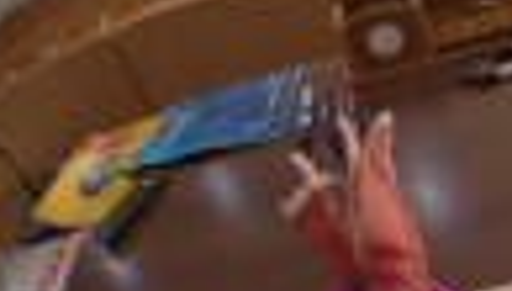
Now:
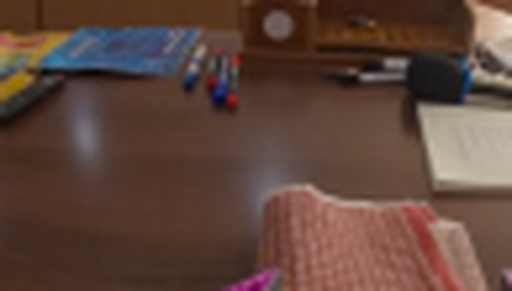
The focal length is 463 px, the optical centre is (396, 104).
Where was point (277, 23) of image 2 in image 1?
[383, 38]
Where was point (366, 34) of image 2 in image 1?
[486, 17]
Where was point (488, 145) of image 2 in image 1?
out of view
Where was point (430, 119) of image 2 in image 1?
out of view
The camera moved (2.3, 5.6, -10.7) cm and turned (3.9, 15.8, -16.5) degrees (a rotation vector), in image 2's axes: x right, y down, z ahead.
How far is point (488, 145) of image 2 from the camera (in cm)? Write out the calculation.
Match in image 1: out of view, so can't triangulate
Estimated depth ≈ 59.2 cm
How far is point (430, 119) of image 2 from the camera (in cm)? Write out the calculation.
Match in image 1: out of view, so can't triangulate
Estimated depth ≈ 63.5 cm
